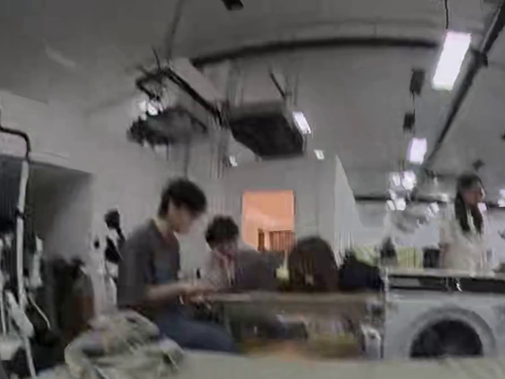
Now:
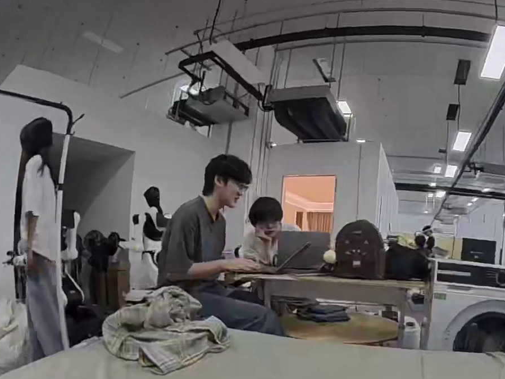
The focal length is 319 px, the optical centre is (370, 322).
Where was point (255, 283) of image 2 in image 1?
[214, 304]
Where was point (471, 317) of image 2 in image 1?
[425, 324]
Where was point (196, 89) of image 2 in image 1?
[154, 107]
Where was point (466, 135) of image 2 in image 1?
[422, 144]
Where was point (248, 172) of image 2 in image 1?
[201, 195]
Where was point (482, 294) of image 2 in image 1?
[434, 302]
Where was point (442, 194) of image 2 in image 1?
[402, 204]
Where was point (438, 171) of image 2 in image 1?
[397, 181]
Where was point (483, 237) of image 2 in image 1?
[443, 244]
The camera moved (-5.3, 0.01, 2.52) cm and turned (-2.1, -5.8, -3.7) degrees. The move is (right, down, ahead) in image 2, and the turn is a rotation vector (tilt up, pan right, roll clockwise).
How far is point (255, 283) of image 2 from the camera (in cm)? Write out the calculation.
In image 1: (214, 304)
Lens distortion: too large to triangulate
Depth ≈ 172.4 cm
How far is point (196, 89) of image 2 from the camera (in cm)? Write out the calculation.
In image 1: (154, 107)
Lens distortion: too large to triangulate
Depth ≈ 387.6 cm
